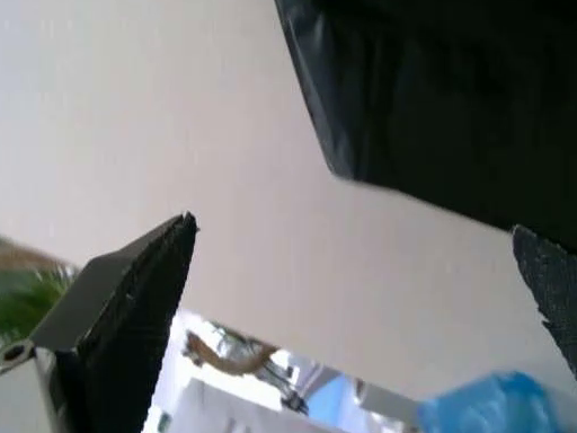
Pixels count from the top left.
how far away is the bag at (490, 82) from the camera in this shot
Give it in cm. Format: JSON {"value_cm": 24.5}
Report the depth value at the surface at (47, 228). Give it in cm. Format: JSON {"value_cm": 67.5}
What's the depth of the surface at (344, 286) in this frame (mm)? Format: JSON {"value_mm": 527}
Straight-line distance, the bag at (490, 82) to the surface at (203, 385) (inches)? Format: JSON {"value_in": 47.6}
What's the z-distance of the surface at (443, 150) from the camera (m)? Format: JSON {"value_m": 0.271}
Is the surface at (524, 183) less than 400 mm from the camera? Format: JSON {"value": true}
